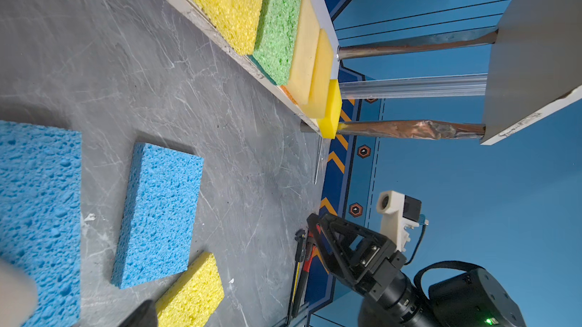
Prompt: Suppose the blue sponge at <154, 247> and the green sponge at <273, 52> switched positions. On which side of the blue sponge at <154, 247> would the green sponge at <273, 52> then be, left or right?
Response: left

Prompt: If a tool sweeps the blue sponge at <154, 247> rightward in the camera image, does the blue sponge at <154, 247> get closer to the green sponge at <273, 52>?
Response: yes

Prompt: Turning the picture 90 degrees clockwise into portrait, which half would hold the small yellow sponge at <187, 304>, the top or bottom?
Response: top

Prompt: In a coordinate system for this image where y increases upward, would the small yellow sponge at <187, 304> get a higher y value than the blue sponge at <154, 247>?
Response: no

